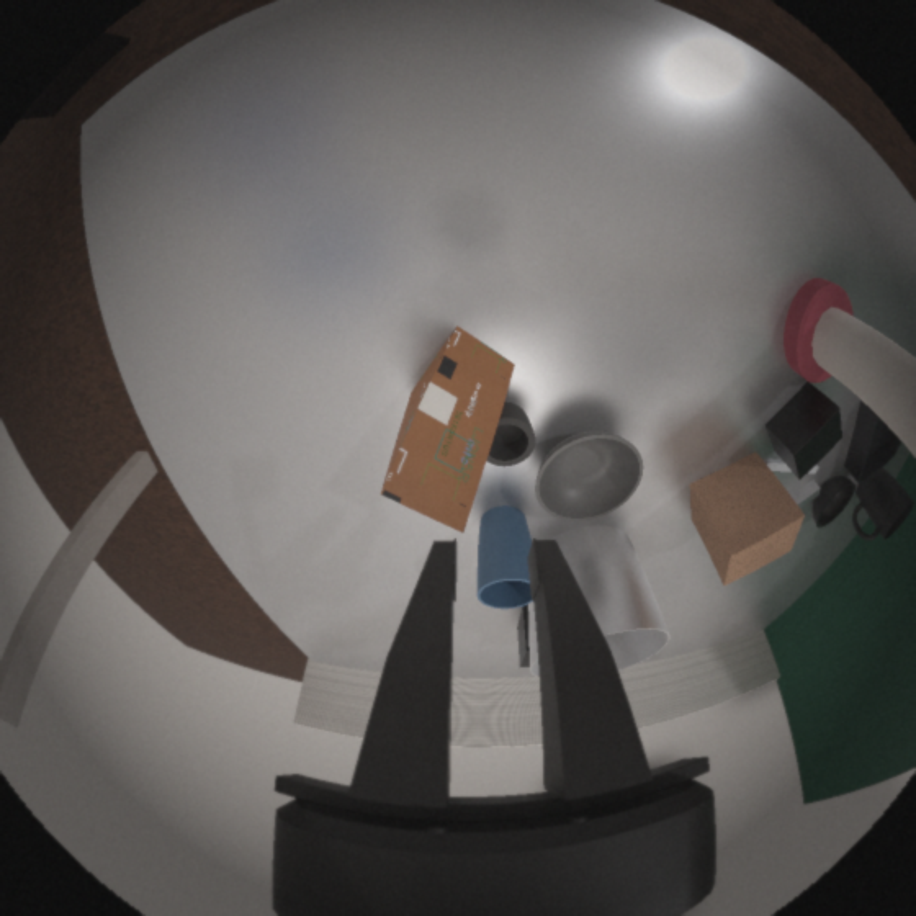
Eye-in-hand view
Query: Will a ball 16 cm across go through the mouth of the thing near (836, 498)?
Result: nope
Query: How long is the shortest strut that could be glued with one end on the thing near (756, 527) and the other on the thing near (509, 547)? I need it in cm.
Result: 16
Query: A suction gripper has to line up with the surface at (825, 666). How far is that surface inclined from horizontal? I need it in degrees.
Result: 90
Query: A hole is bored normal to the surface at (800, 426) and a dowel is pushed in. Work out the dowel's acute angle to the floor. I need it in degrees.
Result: 0
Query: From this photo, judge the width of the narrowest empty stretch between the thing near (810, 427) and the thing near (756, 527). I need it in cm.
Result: 2
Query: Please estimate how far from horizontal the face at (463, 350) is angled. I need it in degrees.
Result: 61
